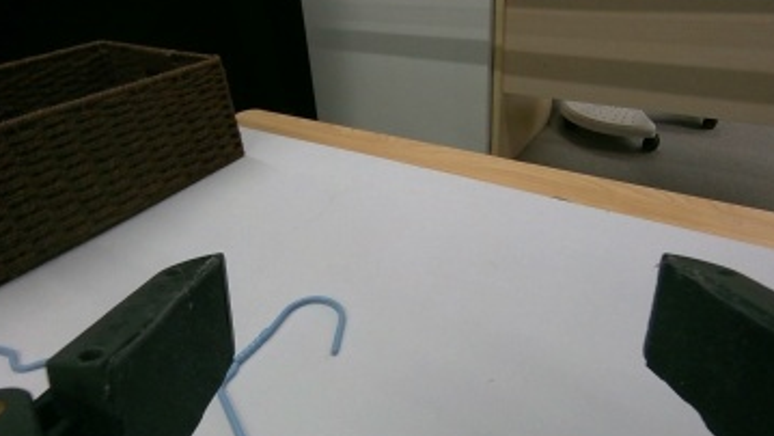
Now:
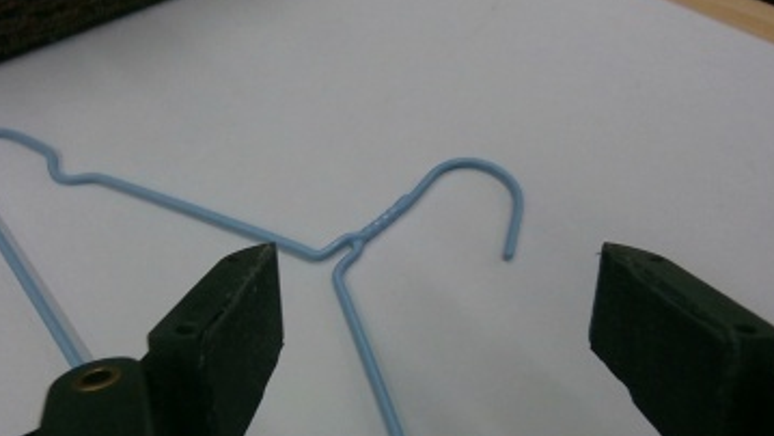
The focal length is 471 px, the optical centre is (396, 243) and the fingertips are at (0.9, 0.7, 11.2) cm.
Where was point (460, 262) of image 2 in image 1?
[305, 364]
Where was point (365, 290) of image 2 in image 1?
[241, 396]
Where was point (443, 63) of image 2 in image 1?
[295, 239]
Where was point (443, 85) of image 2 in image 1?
[294, 253]
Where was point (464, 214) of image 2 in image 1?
[307, 333]
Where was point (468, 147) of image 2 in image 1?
[310, 289]
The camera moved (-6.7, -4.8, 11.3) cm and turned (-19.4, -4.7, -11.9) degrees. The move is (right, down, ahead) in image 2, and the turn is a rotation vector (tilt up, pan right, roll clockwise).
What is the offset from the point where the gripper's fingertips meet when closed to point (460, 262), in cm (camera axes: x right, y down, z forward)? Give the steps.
Same point in image 1: (305, 364)
Lens distortion: small
Corrected for the turn = (305, 364) rotated by (19.4, 4.7, 11.9) degrees = (340, 186)
Disparity in x = 340 - 460 = -120 px
Pixels from centre = 340 - 396 = -56 px
Depth = (focal length × move right - pixels from centre × move ahead) / disparity = (471 × (-6.7) - (-56) × 11.3) / (-120) = (-3155.7 - (-632.8)) / (-120) = -2522.9 / (-120) = 21.0 cm
Right of the camera = (x - centre x) × depth / focal length = (460 - 396) × 21.0 / 471 = 2.9 cm
Down from the camera = (y - centre y) × depth / focal length = (262 - 243) × 21.0 / 471 = 0.8 cm
From the fingertips = (right, down, depth) - fingertips = (2.9, 0.8, 21.0) - (0.9, 0.7, 11.2) = (2.0, 0.1, 9.8) cm
If I closed now, would that point be between the fingertips? no
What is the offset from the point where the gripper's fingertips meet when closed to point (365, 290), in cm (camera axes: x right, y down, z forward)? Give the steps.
Same point in image 1: (241, 396)
Lens distortion: small
Corrected for the turn = (241, 396) rotated by (19.4, 4.7, 11.9) degrees = (278, 202)
Disparity in y = 202 - 290 = -88 px
Pixels from centre = 202 - 243 = -41 px
Depth = (focal length × move down - pixels from centre × move ahead) / disparity = (471 × (-4.8) - (-41) × 11.3) / (-88) = (-2260.8 - (-463.3)) / (-88) = -1797.5 / (-88) = 20.4 cm
Right of the camera = (x - centre x) × depth / focal length = (365 - 396) × 20.4 / 471 = -1.3 cm
Down from the camera = (y - centre y) × depth / focal length = (290 - 243) × 20.4 / 471 = 2.0 cm
From the fingertips = (right, down, depth) - fingertips = (-1.3, 2.0, 20.4) - (0.9, 0.7, 11.2) = (-2.2, 1.3, 9.2) cm
If I closed now, would that point be between the fingertips? no
